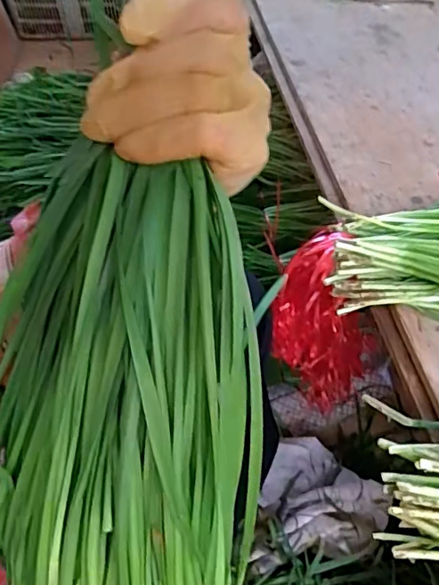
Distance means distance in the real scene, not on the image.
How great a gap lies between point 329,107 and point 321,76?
0.315ft

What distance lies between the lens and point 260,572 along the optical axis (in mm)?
561

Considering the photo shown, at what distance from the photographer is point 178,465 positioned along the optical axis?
9.31 inches

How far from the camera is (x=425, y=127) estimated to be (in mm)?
708

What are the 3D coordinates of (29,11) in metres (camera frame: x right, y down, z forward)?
(-0.578, -0.867, 1.681)

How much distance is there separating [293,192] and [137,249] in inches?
31.22

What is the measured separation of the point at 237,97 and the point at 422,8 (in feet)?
3.256

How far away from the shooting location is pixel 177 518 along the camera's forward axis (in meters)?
0.237

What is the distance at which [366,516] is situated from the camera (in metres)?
0.630

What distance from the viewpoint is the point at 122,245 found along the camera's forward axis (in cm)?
23.4

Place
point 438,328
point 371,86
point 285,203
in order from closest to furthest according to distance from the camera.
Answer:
point 438,328 → point 371,86 → point 285,203

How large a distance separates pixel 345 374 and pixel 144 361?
1.520ft

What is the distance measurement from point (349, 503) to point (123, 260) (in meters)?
0.520

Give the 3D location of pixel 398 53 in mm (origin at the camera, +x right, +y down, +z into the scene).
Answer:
(303, -403, 880)

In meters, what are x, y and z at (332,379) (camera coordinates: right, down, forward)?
(0.130, 0.099, 0.605)

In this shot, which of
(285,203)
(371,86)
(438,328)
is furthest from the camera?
(285,203)

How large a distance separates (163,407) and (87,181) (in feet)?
0.348

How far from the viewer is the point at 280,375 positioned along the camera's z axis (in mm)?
857

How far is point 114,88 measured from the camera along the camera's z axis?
224mm

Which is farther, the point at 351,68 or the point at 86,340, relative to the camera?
the point at 351,68

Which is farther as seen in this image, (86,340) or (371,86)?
(371,86)

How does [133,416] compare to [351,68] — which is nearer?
[133,416]

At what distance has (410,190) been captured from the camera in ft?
2.030
